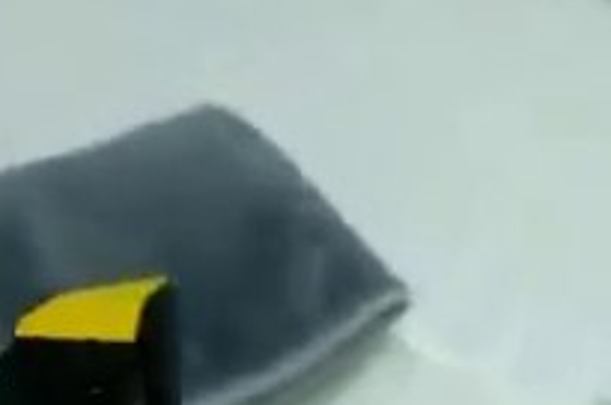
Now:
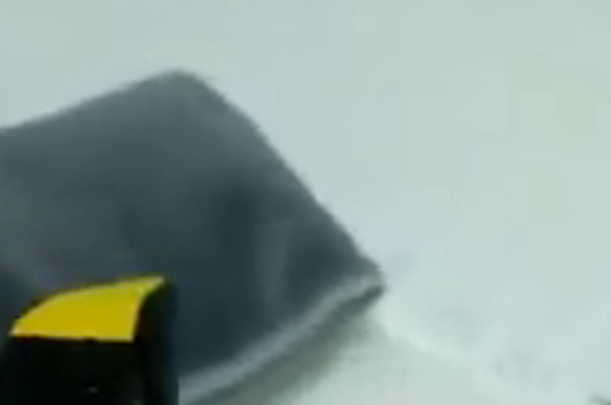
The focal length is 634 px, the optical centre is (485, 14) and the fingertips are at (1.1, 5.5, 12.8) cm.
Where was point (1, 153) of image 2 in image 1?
[49, 182]
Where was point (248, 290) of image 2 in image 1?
[279, 308]
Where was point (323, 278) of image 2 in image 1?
[350, 295]
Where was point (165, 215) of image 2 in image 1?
[203, 239]
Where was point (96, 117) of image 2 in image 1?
[136, 147]
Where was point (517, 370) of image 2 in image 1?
[528, 382]
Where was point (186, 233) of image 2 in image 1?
[222, 255]
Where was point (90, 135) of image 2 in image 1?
[131, 164]
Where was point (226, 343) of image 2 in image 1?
[256, 356]
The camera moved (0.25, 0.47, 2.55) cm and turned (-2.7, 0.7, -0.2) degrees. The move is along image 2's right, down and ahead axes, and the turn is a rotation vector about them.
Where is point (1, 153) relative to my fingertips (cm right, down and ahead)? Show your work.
Match in image 1: (49, 182)
Lens distortion: too large to triangulate
Depth by eye ≈ 21.0 cm
Right of the camera ≈ -20.9 cm
Down from the camera ≈ 6.0 cm
Offset = (right, down, depth) - fingertips = (-20.9, 6.0, 21.0) - (1.1, 5.5, 12.8) = (-22.0, 0.5, 8.2) cm
Is that point where the fingertips would close? no
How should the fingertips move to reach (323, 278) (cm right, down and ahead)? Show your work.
Match in image 1: (350, 295)
Lens distortion: significant, but it mostly cancels in the depth
Without the rotation = (350, 295) rotated by (2.7, -0.7, 0.2) degrees = (344, 260)
Shift in x = 344 - 323 = 21 px
Pixels from centre = 344 - 485 = -141 px
Depth = (focal length * move right - pixels from centre * move ahead) / shift = (634 * 0.25 - (-141) * 2.55) / 21 = (158.5 - (-359.55)) / 21 = 518.05 / 21 = 24.7 cm
Right of the camera ≈ -6.9 cm
Down from the camera ≈ 11.3 cm
Offset = (right, down, depth) - fingertips = (-6.9, 11.3, 24.7) - (1.1, 5.5, 12.8) = (-8.0, 5.8, 11.9) cm
Is that point where the fingertips would close? no
